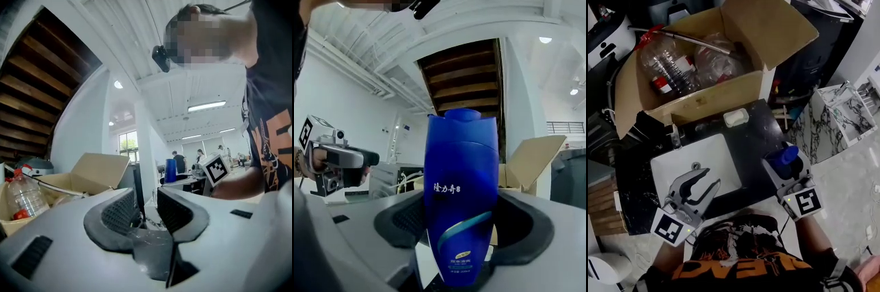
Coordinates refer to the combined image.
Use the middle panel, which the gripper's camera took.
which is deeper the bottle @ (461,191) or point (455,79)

Point (455,79) lies farther out.

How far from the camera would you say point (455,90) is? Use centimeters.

Approximately 163.4 centimeters.

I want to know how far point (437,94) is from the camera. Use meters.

I'd estimate 1.825 meters.

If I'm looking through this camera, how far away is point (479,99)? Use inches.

Roughly 63.4 inches.

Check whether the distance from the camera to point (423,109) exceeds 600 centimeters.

No

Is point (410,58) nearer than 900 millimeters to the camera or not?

No

